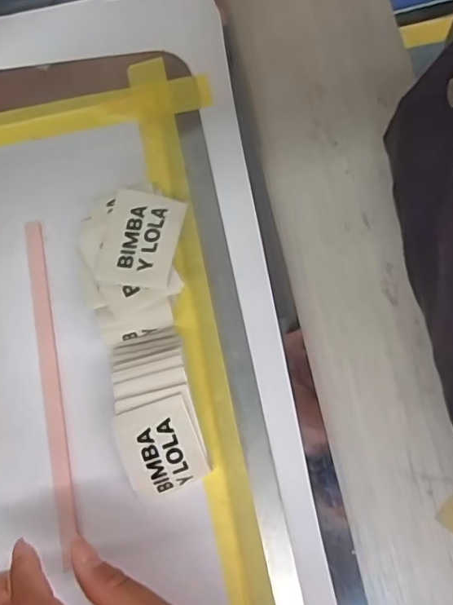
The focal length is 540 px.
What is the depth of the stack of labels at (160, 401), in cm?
28.7
